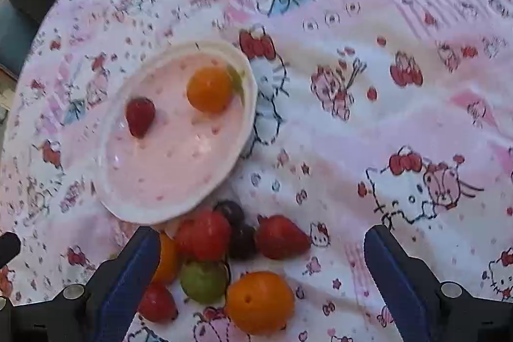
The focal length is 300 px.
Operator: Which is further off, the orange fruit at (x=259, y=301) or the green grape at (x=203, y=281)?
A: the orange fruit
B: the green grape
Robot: B
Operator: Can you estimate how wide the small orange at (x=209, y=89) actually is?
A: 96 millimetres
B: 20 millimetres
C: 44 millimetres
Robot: C
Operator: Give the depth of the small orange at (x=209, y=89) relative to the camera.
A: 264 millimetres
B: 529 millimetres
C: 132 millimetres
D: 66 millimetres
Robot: A
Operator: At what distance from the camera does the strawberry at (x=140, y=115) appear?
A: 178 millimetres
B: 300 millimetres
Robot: B
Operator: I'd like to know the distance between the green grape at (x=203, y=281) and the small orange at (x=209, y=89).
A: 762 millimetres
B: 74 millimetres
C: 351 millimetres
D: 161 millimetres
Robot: D
